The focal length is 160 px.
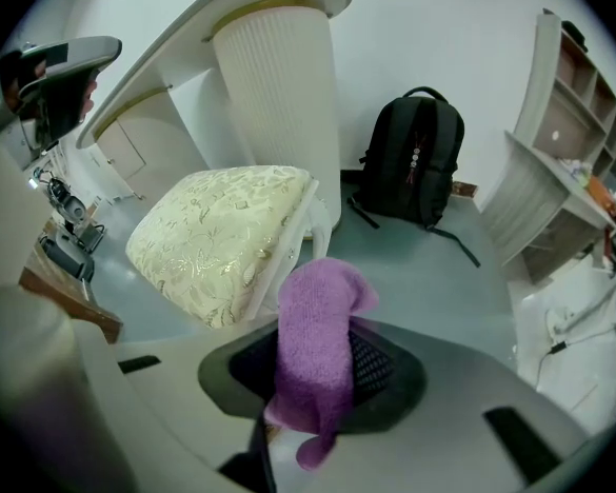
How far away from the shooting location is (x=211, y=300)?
145 mm

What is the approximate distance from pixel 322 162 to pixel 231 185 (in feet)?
0.97

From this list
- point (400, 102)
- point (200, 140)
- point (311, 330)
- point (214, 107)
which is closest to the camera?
point (311, 330)

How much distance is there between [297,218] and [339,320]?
14.5 cm

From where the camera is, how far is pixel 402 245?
586mm

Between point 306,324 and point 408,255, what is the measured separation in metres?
0.62

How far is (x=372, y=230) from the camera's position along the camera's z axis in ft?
2.15

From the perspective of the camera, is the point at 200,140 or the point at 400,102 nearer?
the point at 400,102

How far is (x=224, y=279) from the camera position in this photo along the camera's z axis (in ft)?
0.48

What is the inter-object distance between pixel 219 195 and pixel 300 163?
0.28m

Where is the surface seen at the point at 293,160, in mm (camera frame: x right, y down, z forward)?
(-42, -237, 407)

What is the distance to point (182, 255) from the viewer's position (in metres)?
0.17

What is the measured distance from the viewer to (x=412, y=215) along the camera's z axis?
1.995 ft

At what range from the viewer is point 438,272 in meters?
0.49

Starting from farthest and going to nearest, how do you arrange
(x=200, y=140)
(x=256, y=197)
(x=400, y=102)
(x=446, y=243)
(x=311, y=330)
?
(x=200, y=140), (x=446, y=243), (x=400, y=102), (x=256, y=197), (x=311, y=330)

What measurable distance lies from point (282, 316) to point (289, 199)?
0.15m

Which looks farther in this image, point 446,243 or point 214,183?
point 446,243

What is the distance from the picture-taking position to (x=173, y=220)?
20.8 centimetres

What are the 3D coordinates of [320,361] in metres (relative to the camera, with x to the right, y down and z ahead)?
(0.006, 0.056, 0.068)

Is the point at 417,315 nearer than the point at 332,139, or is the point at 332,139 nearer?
the point at 332,139

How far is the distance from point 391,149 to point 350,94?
333 millimetres

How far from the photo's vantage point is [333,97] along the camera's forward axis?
31.1cm

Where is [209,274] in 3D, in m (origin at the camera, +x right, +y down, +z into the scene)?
(-0.102, 0.029, 0.150)
